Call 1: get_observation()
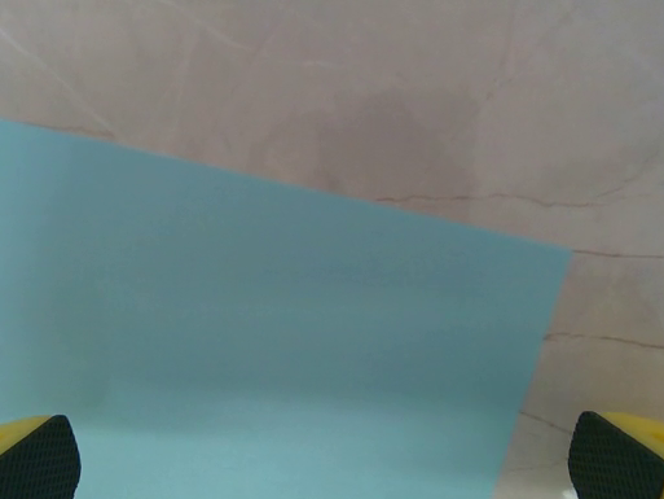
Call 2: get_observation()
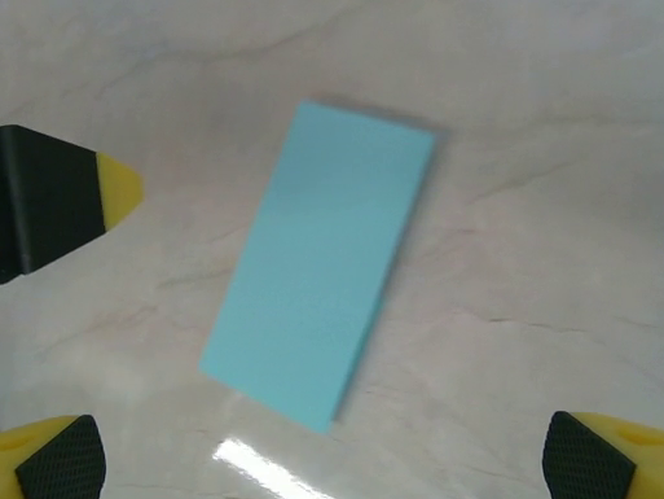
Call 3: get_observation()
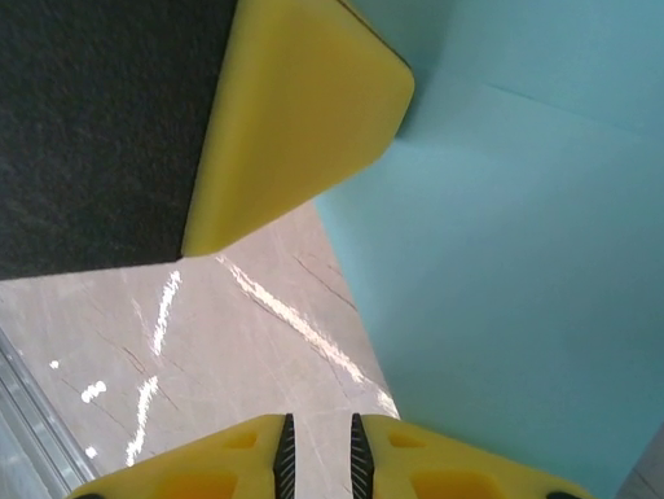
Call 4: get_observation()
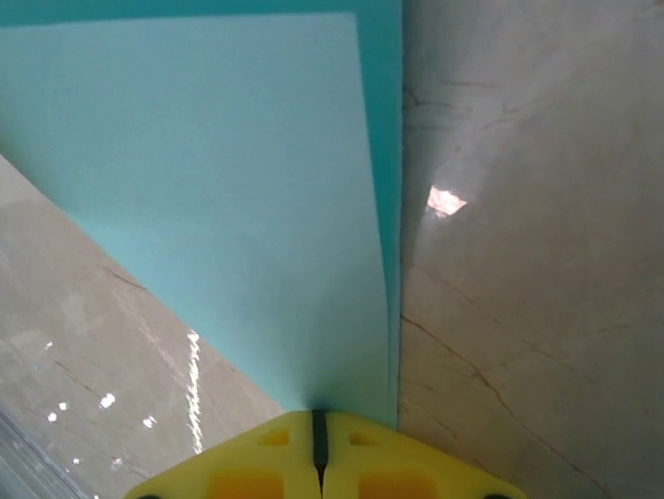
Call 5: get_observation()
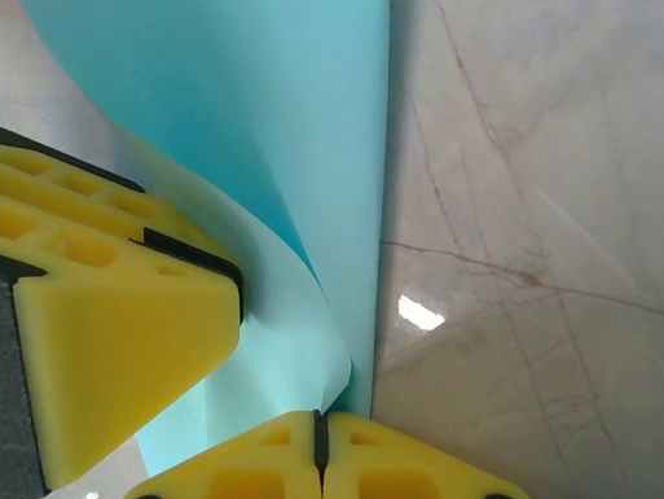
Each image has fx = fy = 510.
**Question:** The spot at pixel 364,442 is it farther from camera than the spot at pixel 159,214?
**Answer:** no

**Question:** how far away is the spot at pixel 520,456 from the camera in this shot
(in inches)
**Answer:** approximately 3 inches

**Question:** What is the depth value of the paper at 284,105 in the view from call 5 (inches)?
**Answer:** approximately 3 inches

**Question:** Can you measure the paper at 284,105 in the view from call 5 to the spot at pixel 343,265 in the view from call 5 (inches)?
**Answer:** approximately 1 inch

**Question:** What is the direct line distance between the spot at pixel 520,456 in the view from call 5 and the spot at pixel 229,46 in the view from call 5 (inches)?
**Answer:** approximately 3 inches

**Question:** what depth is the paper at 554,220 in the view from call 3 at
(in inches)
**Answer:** approximately 3 inches

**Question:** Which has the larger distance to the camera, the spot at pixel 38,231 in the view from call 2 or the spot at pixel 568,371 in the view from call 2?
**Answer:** the spot at pixel 568,371 in the view from call 2

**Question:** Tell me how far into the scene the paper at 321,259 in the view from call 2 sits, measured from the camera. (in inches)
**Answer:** approximately 13 inches

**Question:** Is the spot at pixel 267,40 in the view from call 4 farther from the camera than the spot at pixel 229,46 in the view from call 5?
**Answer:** no

